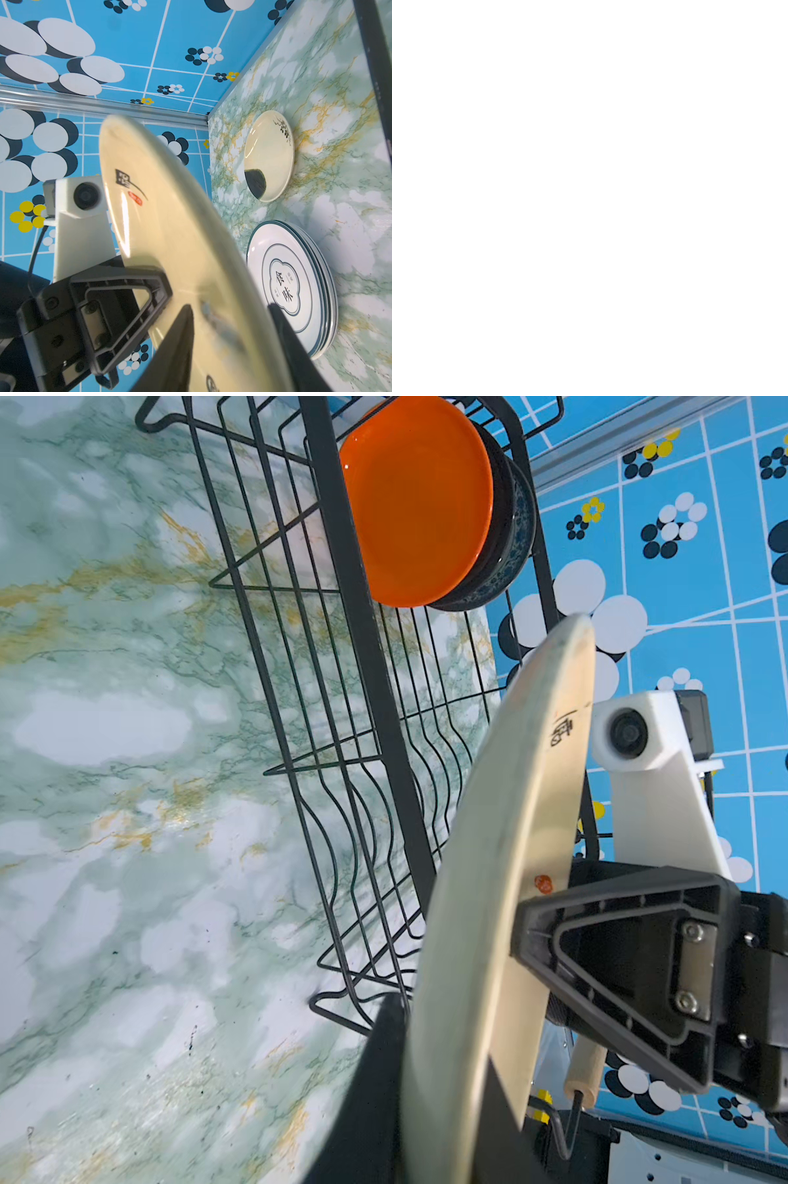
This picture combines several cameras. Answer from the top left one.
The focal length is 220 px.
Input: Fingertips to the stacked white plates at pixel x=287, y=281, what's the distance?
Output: Something like 24.0 centimetres.
